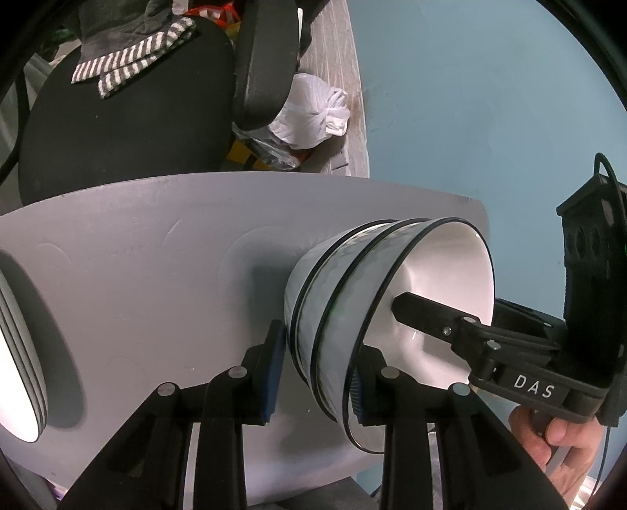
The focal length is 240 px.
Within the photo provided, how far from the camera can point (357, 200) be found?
0.578 ft

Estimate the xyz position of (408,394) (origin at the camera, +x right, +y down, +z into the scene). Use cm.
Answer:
(3.1, 4.2, 6.5)

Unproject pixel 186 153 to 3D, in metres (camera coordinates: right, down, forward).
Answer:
(-0.194, -0.169, 0.305)

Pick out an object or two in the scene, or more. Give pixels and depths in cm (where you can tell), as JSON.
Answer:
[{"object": "tied white plastic bag", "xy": [310, 114], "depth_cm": 47.5}, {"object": "blue wall", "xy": [470, 98], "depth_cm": 23.5}, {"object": "grey table", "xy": [137, 255], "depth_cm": 12.0}, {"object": "black office chair", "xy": [118, 118]}]

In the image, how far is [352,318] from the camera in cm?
7.6

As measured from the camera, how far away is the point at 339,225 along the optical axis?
17.4 cm

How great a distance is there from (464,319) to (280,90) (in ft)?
0.81

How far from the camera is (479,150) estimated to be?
0.25 meters

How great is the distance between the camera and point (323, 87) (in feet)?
1.47

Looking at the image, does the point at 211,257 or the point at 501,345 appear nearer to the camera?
the point at 501,345

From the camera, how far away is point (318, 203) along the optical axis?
16.4 centimetres

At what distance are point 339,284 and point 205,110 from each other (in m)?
0.37

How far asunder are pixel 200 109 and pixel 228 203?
0.949 feet

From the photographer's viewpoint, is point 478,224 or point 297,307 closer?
point 297,307

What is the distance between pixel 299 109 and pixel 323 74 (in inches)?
10.89

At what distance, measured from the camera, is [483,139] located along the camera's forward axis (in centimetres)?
24.3

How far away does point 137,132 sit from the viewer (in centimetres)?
26.2

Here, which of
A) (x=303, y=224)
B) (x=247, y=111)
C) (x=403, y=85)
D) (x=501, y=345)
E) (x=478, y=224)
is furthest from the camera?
(x=403, y=85)
